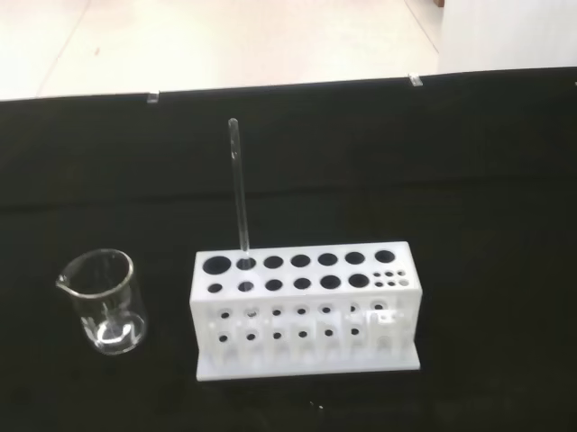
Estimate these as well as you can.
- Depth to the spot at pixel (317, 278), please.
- about 55.6 centimeters
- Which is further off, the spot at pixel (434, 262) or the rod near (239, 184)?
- the spot at pixel (434, 262)
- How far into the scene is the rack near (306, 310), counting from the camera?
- about 55.5 centimeters
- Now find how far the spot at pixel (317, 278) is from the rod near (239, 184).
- about 12.4 centimeters
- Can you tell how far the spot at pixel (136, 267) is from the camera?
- about 69.6 centimeters
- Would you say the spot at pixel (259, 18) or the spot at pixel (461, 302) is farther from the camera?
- the spot at pixel (259, 18)
